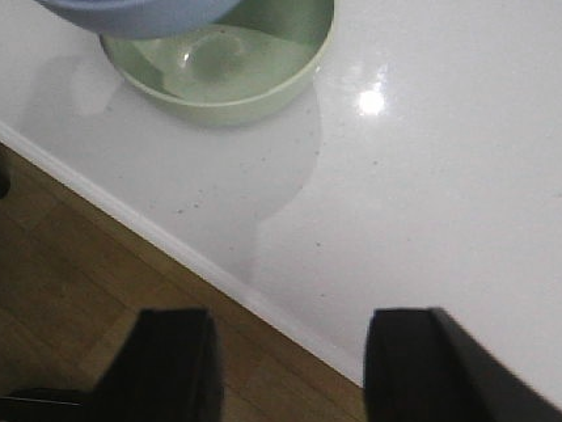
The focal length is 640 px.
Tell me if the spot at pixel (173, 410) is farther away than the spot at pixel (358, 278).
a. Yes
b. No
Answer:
b
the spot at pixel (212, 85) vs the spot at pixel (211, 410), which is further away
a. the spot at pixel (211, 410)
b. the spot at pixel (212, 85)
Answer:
b
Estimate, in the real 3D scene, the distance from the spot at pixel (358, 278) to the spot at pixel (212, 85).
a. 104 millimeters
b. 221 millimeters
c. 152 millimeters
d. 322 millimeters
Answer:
c
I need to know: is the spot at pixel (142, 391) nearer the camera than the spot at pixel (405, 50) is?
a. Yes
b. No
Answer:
a
